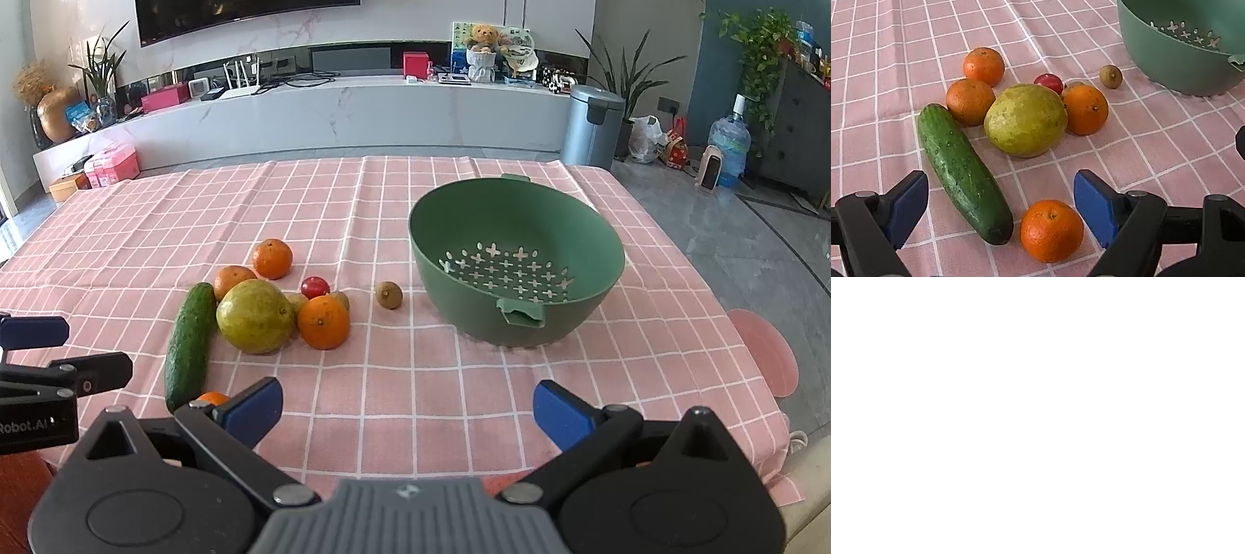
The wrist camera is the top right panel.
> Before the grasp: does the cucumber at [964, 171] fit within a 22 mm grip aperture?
No
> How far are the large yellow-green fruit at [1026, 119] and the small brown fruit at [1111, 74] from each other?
Best guess: 132 mm.
